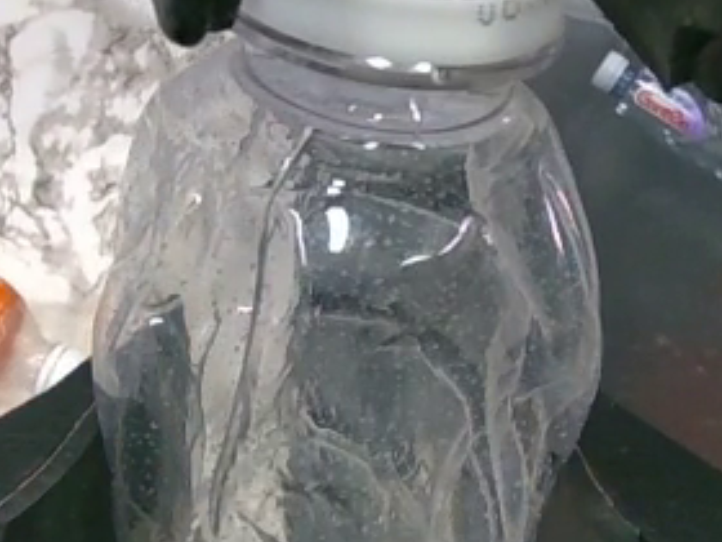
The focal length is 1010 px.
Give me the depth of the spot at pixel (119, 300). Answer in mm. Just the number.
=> 97
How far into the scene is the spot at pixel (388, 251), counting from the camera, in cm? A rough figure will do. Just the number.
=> 8
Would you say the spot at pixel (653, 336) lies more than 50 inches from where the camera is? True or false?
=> False.
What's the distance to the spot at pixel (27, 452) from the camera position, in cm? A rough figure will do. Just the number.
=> 9
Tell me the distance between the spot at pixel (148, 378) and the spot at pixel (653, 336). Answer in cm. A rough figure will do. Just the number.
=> 66
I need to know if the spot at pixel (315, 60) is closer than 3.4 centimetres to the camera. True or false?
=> False.
